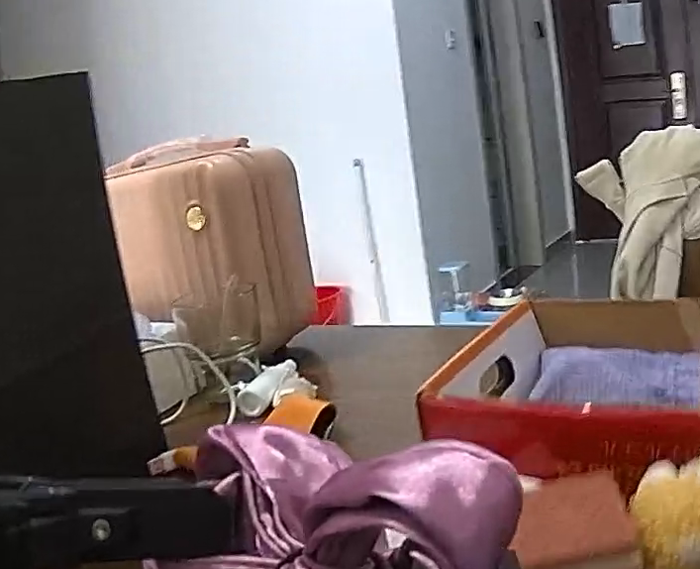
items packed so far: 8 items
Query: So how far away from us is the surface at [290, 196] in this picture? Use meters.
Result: 0.82
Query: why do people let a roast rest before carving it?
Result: resting lets the juices settle back into the meat so less runs out when you cut it.
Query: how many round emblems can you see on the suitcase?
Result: just one
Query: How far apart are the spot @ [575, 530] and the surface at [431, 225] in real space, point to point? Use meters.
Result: 2.83
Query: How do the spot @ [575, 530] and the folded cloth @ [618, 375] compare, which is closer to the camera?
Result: spot @ [575, 530]
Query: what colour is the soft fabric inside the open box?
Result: bluish purple
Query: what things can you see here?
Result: there's a suitcase, a clear glass, a white cable, an open box with fabric in it, some shiny satin fabric, a beige garment and a dark door.
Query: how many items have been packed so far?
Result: 8 items have been packed so far.
